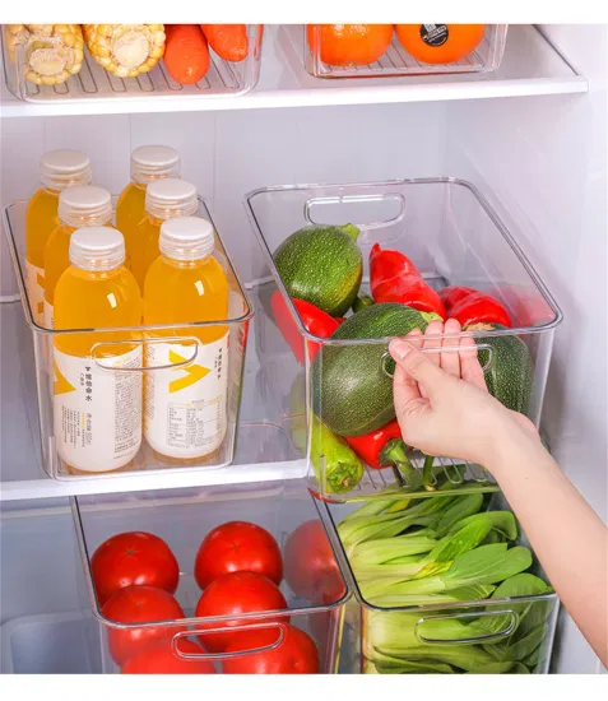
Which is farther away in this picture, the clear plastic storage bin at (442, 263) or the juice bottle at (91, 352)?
The clear plastic storage bin
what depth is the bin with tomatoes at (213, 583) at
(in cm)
150.4 centimetres
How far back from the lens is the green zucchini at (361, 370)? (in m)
1.314 metres
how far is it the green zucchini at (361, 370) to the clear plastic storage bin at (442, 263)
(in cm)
27.9 centimetres
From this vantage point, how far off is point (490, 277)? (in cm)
147.3 centimetres
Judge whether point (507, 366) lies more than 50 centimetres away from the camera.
Yes
